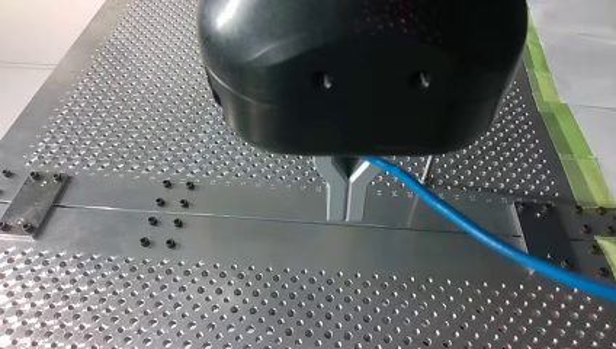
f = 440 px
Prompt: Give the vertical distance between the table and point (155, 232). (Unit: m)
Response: 0.00 m

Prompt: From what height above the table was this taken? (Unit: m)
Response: 0.44 m

